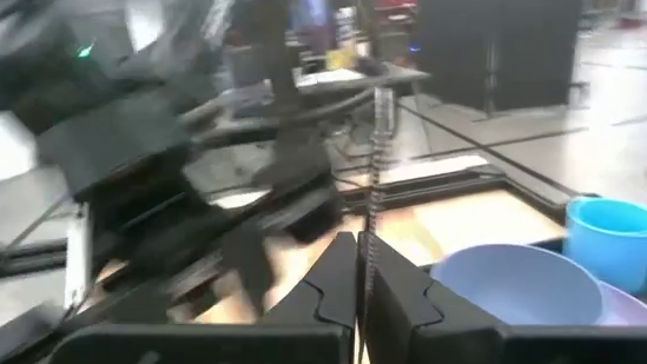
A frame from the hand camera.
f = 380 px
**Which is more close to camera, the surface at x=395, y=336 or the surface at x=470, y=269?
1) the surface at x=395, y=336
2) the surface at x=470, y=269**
1

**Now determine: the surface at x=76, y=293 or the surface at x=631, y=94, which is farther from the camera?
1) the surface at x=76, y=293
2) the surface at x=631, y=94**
2

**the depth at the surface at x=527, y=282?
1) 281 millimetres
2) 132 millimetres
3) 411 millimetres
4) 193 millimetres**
3

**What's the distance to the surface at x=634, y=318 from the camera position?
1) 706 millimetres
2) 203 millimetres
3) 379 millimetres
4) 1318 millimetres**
3

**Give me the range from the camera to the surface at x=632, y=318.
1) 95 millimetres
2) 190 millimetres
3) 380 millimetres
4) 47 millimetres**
3

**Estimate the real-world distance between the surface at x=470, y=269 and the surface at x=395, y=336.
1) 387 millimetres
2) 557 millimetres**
1

